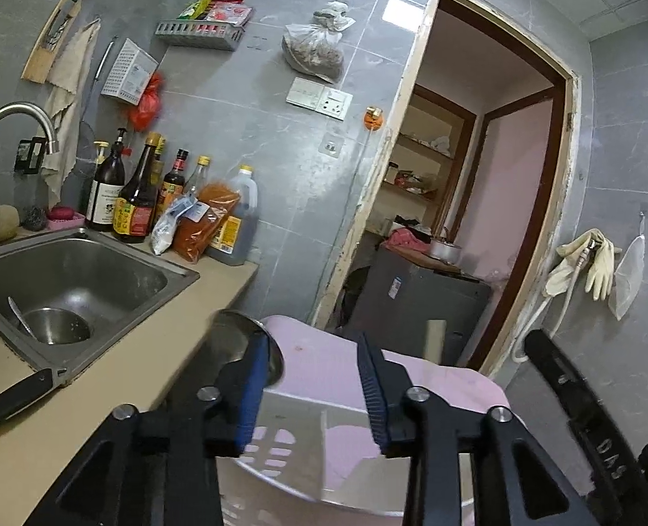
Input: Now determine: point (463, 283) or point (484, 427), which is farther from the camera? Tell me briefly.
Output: Of point (463, 283) and point (484, 427), the more remote from the camera is point (463, 283).
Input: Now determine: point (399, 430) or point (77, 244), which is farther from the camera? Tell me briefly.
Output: Of point (399, 430) and point (77, 244), the more remote from the camera is point (77, 244).
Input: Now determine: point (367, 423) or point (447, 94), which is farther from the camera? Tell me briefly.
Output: Of point (367, 423) and point (447, 94), the more remote from the camera is point (447, 94).
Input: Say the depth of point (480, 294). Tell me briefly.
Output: The distance from the camera to point (480, 294) is 1.290m.
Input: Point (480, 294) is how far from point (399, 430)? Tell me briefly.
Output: The estimated distance from point (480, 294) to point (399, 430) is 1.442m.
